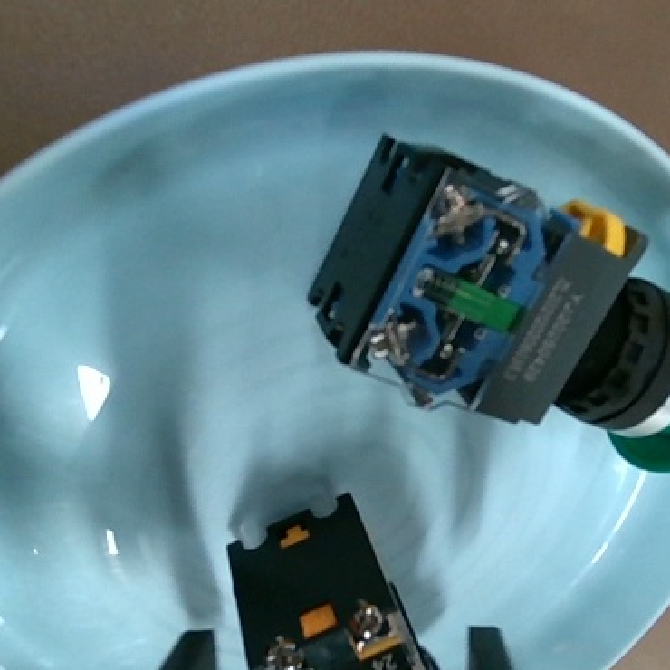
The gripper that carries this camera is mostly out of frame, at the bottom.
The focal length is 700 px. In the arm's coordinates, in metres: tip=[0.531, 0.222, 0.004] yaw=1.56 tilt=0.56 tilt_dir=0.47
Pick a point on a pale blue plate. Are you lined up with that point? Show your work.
Pale blue plate: at (95, 384)
Where the gripper would land: (343, 662)
Error right in the image ≈ -0.038 m
Error up in the image ≈ 0.077 m
Image right, in the arm's axes = (cos(yaw), sin(yaw)) = (cos(1.56), sin(1.56)) = (0.011, 1.000)
Image up, in the arm's axes = (-sin(yaw), cos(yaw)) = (-1.000, 0.011)
Move = error right × image right + error up × image up = -0.038 × (0.011, 1.000) + 0.077 × (-1.000, 0.011) = (-0.077, -0.037) m
Goal = tip + move = (0.531, 0.222) + (-0.077, -0.037) = (0.454, 0.185) m
Distance to move = √((-0.077)² + (-0.037)²) = 0.085 m
Lined up (within 0.02 m)? 0.085 ≥ 0.02, so no
